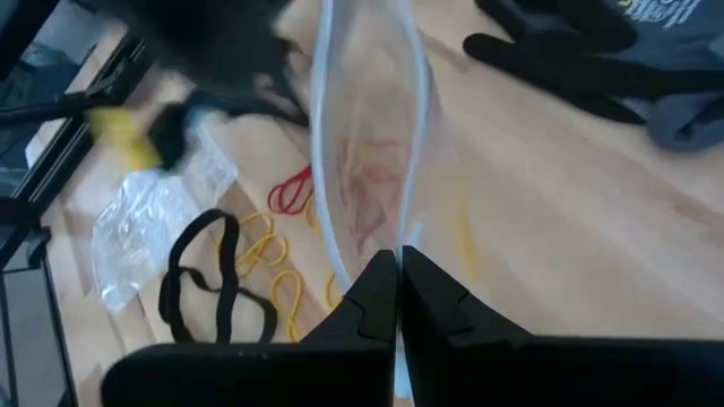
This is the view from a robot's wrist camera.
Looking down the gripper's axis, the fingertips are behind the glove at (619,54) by 5.7in.
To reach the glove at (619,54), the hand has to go right.
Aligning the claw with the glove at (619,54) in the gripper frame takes 5.8in to the right and 2.5in up.
